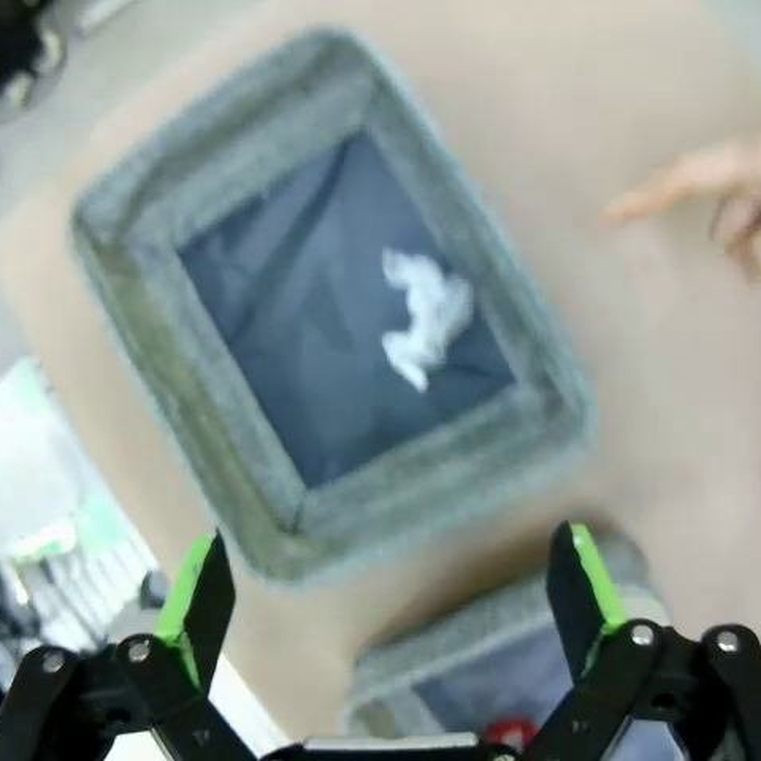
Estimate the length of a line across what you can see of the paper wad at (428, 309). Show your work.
Real size ≈ 8.4 cm
Opposite edges: (428, 257), (428, 387)
Apparent size = 387 - 257 = 130 px
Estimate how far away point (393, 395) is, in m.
0.382
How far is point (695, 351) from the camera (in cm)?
34.0
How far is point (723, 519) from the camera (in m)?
0.345
